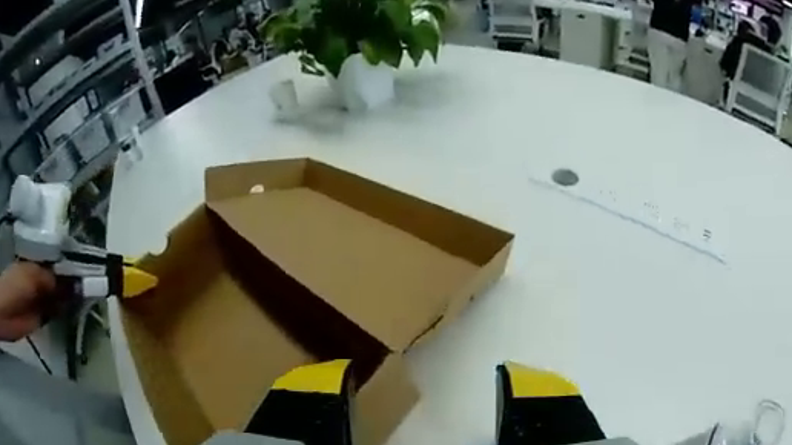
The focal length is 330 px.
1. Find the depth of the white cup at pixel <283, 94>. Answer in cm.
66.3cm
